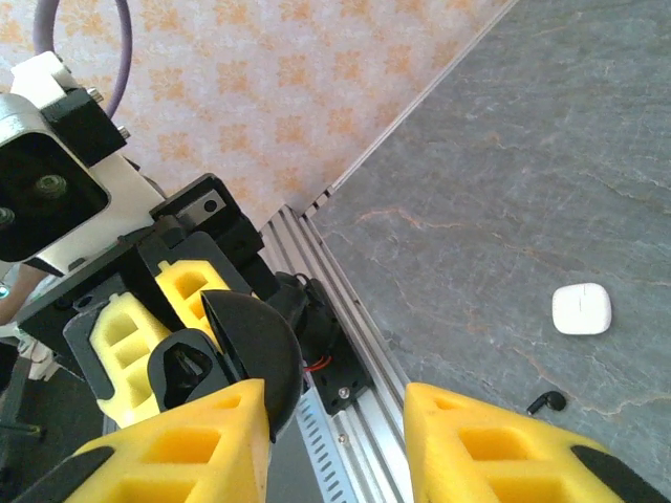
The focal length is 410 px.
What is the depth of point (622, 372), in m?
0.327
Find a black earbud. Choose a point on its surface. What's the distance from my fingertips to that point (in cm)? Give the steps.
Where the fingertips would meet: at (341, 402), depth ≈ 9.3 cm
Black earbud: at (553, 398), depth ≈ 34.3 cm
Forward = object depth - fingertip depth = 34.3 - 9.3 = 25.0 cm
Right of the fingertips ≈ 18.0 cm
Down from the fingertips ≈ 9.2 cm
Straight-line distance = sqrt(forward^2 + right^2 + down^2) = sqrt(25.0^2 + 18.0^2 + 9.2^2) = 32.2 cm
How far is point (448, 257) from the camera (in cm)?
48.7
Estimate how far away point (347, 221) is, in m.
0.638
